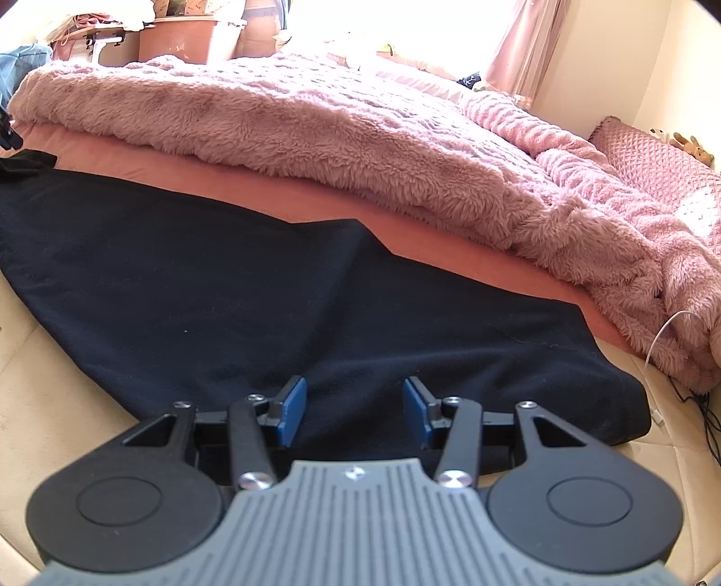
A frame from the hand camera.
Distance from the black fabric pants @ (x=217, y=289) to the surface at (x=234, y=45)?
approximately 2.081 m
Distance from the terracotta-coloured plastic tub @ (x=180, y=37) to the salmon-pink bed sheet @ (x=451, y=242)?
approximately 1.889 m
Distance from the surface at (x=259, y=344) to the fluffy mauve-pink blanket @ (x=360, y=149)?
approximately 0.250 m
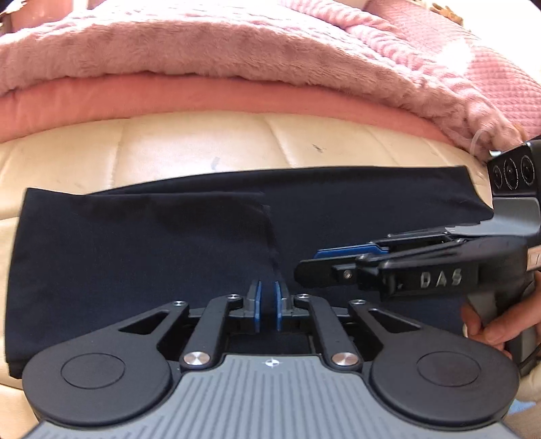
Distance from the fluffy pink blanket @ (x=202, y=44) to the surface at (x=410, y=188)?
approximately 0.375 m
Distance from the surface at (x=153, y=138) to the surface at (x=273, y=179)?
approximately 0.155 m
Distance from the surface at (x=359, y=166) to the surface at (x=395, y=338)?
approximately 0.277 m
